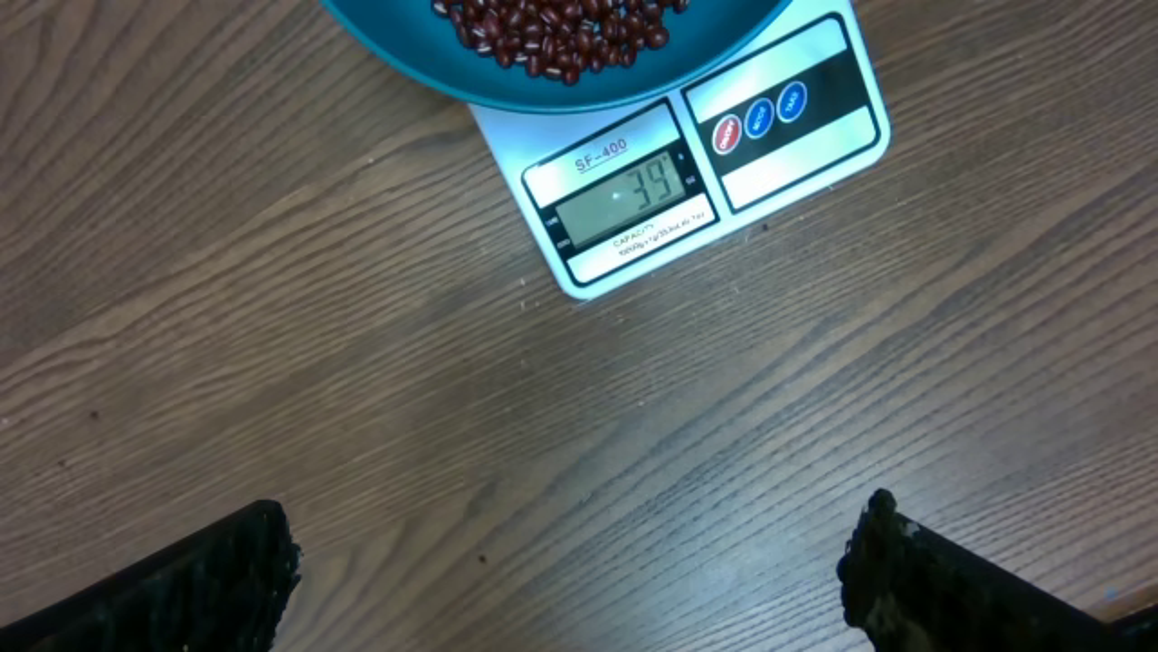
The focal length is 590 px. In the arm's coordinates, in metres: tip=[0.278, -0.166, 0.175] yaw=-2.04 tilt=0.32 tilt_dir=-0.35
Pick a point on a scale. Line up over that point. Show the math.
Scale: pixel (641, 178)
Where the gripper would land: (594, 343)
Gap right in the picture ≈ 0.019 m
Gap up in the picture ≈ 0.073 m
Picture right, in the arm's axes = (cos(yaw), sin(yaw)) = (cos(-2.04), sin(-2.04)) = (-0.452, -0.892)
Picture up, in the arm's axes = (-sin(yaw), cos(yaw)) = (0.892, -0.452)
Move = gap right × picture right + gap up × picture up = 0.019 × (-0.452, -0.892) + 0.073 × (0.892, -0.452) = (0.057, -0.050) m
Target = tip + move = (0.278, -0.166) + (0.057, -0.050) = (0.335, -0.216) m
Length of the move = √(0.057² + (-0.050)²) = 0.076 m
Lined up to begin with (within 0.02 m)? 0.076 ≥ 0.02, so no
